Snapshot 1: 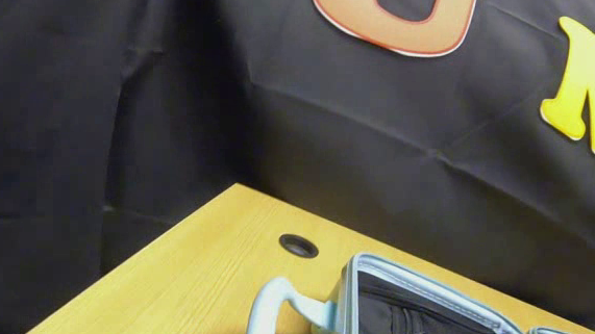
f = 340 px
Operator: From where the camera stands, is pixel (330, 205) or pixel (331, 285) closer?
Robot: Pixel (331, 285) is nearer.
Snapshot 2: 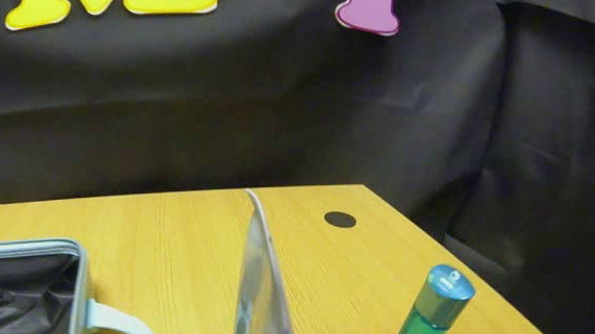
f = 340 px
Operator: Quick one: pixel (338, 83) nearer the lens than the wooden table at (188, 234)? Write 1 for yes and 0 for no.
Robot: 0
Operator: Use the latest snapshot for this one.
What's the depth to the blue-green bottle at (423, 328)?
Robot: About 17.9 cm.
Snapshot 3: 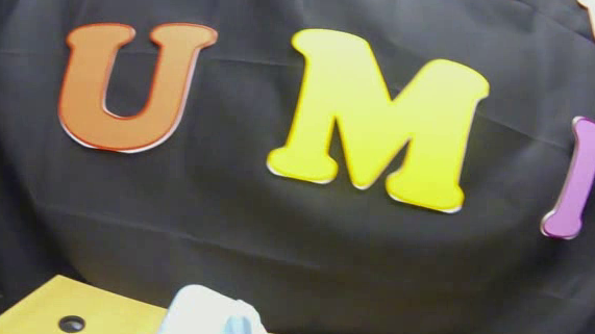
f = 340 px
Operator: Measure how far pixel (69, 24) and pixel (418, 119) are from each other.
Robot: That's roughly 69.9 cm.
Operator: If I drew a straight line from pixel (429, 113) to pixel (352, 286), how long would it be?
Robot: Roughly 36.3 cm in a straight line.
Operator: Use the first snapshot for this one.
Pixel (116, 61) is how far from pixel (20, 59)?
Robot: The distance is about 15.7 cm.
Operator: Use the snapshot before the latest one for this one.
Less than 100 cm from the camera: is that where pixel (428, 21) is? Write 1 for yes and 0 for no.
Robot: 1
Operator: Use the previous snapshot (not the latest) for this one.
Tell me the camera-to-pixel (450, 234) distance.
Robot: Around 85.0 cm.
